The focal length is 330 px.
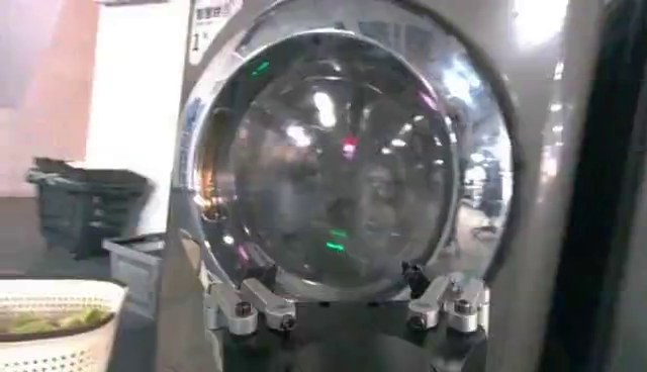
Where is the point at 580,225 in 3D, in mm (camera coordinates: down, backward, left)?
(44, -405, -317)

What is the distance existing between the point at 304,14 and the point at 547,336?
55.1cm

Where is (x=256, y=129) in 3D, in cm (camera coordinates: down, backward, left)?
(-10.4, -56.7, 12.0)

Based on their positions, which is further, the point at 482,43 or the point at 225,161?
the point at 225,161

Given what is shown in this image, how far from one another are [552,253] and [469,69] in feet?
0.816

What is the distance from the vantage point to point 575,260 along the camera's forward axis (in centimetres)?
40.7

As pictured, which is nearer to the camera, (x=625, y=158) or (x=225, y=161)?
(x=625, y=158)

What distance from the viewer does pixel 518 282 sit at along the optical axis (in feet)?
1.311

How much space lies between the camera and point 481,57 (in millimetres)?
408

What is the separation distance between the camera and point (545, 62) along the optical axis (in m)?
0.386

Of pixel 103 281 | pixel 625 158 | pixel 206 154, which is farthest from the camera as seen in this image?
pixel 103 281

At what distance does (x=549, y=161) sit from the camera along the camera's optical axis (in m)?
0.386

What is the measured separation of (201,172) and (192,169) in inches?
0.60

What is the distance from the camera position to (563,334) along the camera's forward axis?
16.02 inches

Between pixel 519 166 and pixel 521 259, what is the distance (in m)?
0.113

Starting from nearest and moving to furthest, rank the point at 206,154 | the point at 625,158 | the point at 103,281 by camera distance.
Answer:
the point at 625,158
the point at 206,154
the point at 103,281

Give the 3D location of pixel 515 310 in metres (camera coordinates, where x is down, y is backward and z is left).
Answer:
(0.147, -0.401, -0.232)

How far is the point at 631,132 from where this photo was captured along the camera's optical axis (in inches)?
15.10

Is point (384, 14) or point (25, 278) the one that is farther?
point (25, 278)

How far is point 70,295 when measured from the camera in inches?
30.15

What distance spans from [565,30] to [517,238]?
24.9cm

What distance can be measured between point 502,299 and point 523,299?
23mm

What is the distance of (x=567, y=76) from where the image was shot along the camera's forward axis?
37.8cm
